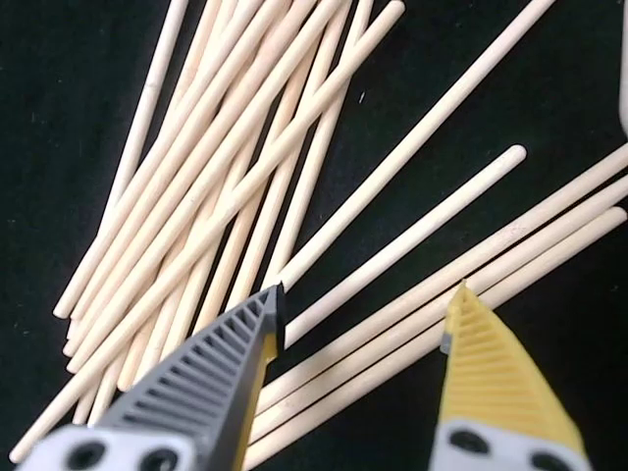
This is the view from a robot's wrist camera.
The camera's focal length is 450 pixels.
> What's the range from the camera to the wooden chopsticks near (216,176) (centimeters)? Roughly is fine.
15 centimeters, roughly.
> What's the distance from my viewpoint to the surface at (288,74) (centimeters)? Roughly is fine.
I'd estimate 16 centimeters.
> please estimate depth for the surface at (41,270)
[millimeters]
The surface at (41,270) sits about 164 millimeters away.
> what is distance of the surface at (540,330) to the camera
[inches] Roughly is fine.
The camera is 5 inches from the surface at (540,330).
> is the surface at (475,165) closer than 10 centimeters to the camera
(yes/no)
no
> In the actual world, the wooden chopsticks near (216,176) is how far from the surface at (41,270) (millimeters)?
I get 74 millimeters.
